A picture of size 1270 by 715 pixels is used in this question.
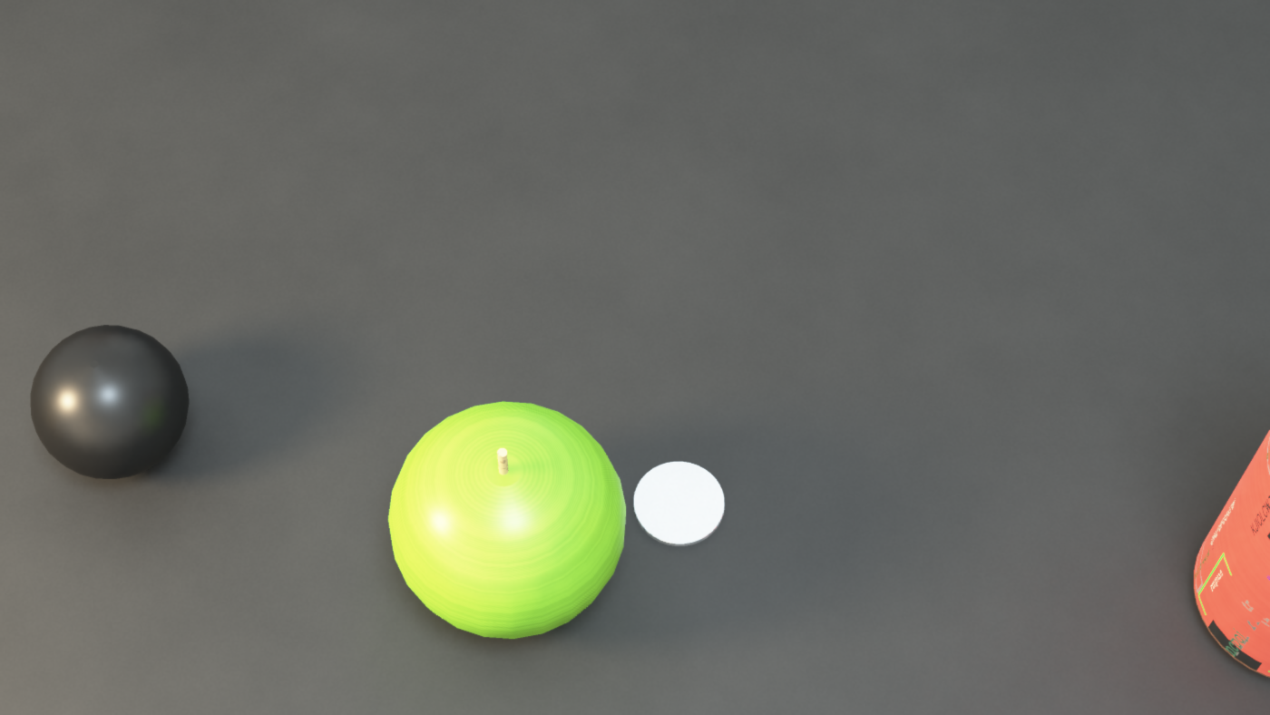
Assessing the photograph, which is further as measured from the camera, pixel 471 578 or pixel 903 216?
pixel 903 216

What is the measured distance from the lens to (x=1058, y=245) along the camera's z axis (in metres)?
0.648

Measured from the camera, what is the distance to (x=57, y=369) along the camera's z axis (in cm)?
57.6

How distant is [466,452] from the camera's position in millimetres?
547

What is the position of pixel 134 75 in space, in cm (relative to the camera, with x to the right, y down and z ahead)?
(-15.8, -8.9, 67.5)

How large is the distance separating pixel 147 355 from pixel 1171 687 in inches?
11.51

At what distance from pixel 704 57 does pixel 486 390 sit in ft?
0.452

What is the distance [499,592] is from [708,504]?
8.3 cm

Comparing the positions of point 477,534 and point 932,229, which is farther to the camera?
point 932,229

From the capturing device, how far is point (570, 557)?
0.544m

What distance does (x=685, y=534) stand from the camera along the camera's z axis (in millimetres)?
597

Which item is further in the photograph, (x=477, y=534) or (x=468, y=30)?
(x=468, y=30)

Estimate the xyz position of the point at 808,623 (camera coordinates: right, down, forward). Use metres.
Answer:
(0.048, 0.073, 0.586)

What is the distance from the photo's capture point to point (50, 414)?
57.5cm

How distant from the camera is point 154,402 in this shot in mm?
578

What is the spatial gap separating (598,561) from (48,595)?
0.156 metres

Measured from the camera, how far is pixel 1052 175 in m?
0.661
